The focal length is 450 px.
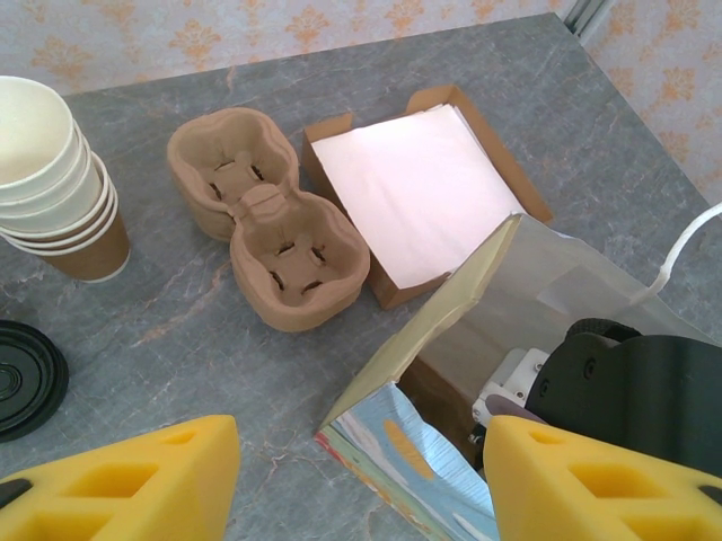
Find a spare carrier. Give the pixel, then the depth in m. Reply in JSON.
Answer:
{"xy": [266, 232], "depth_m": 0.391}

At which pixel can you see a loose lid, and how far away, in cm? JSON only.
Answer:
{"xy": [21, 378], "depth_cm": 34.9}

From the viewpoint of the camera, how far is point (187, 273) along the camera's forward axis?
1.461 ft

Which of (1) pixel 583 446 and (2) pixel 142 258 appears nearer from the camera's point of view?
(1) pixel 583 446

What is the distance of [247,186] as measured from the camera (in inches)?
17.18

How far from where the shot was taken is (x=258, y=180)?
0.439 meters

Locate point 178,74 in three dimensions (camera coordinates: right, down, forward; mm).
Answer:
(-219, -244, 546)

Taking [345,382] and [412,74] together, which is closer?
[345,382]

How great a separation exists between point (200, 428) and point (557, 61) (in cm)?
77.8

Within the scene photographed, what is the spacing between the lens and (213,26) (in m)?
0.516

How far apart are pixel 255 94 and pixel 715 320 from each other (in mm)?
630

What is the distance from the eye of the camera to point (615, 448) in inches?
2.90

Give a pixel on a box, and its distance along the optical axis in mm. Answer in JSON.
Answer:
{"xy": [423, 186], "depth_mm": 499}

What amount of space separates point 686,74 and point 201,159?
27.35 inches

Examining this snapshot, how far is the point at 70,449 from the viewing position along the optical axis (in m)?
0.367

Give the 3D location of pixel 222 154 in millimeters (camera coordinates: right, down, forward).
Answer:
(-129, -114, 431)

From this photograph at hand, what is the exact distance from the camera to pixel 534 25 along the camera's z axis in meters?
0.710

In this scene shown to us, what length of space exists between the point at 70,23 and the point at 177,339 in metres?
0.345

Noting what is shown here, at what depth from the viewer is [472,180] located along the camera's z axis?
0.515 meters

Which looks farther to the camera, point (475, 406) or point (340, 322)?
point (340, 322)
